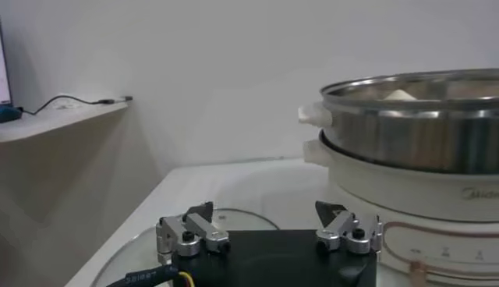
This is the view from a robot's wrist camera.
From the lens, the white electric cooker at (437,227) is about 267 millimetres away.
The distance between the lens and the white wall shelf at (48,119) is 522 millimetres.
